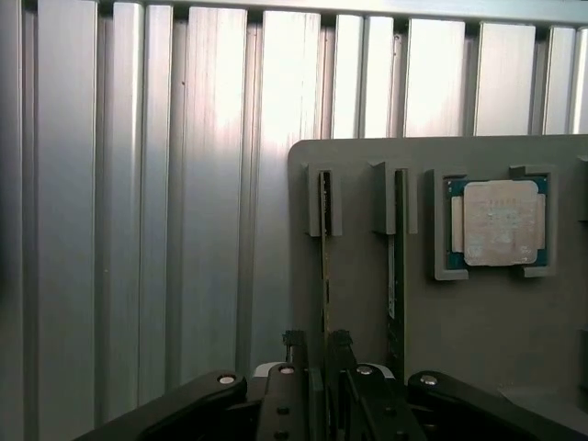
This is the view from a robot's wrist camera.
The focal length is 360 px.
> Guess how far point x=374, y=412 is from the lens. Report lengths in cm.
about 8.0 centimetres
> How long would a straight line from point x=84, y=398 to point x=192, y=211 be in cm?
about 12.2 centimetres
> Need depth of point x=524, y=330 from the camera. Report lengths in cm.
about 19.9 centimetres
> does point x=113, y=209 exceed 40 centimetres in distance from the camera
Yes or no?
no
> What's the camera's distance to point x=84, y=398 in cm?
about 20.2 centimetres
